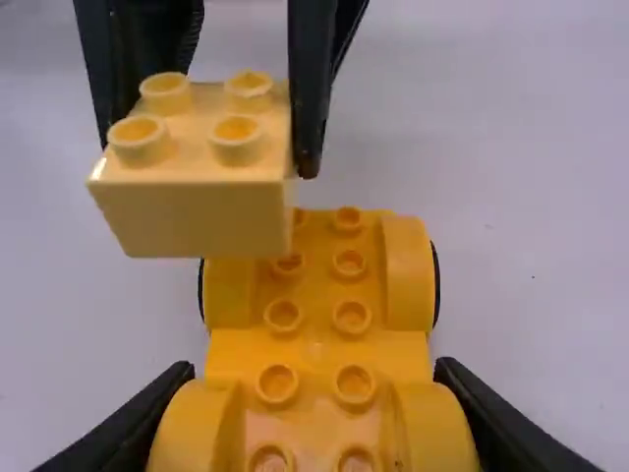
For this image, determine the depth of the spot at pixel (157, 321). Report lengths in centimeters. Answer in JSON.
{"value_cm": 12.3}
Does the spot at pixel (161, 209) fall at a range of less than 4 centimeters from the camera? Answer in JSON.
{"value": false}
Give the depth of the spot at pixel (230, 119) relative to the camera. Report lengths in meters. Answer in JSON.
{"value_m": 0.068}
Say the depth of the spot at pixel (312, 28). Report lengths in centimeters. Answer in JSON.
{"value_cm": 7.2}
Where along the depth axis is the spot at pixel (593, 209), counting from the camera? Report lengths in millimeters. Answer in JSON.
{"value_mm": 152}
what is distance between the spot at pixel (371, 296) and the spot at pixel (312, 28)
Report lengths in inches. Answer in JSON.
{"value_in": 2.4}
